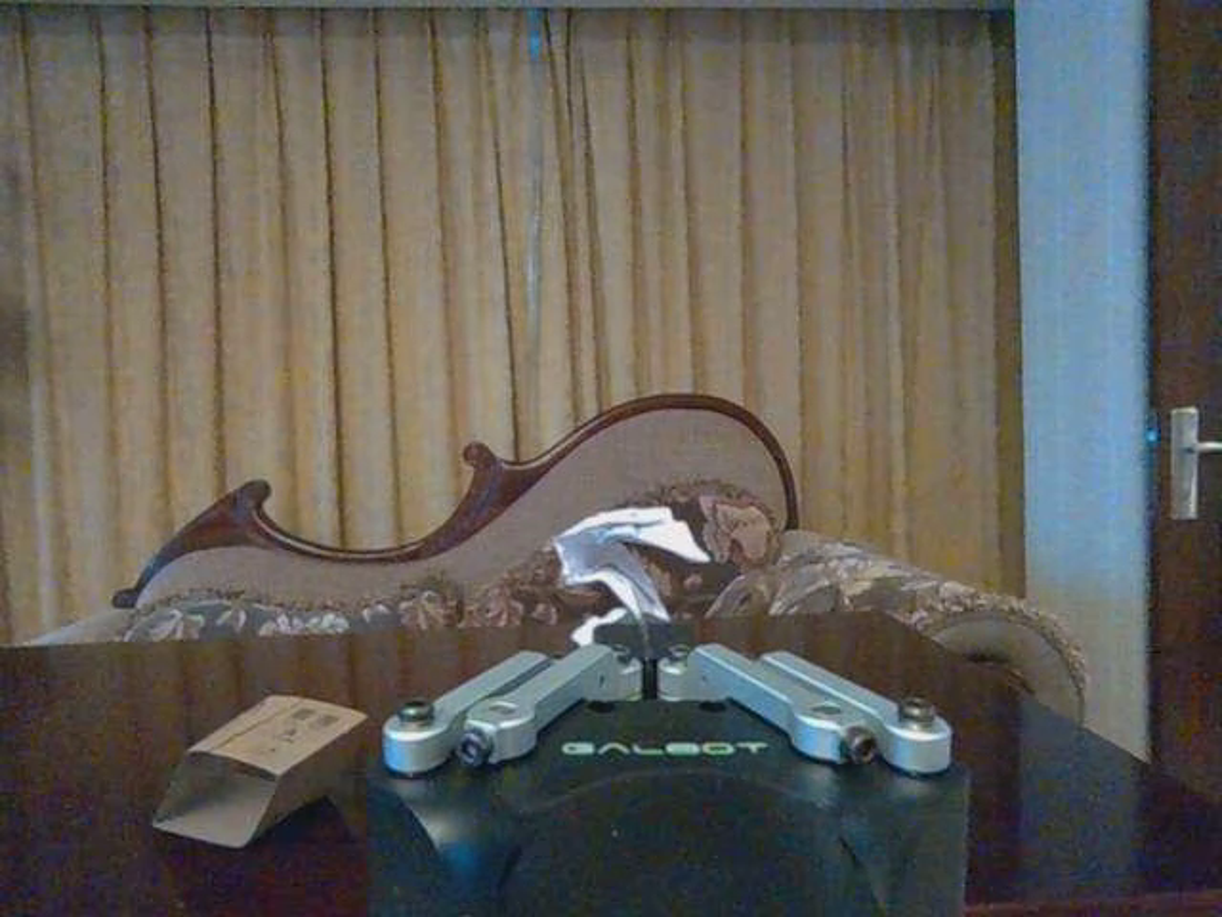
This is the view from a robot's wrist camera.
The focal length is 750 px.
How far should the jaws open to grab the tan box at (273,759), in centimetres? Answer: 5.3 cm.
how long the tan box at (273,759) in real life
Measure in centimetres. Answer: 10.4 cm.
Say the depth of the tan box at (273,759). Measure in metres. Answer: 0.336 m.
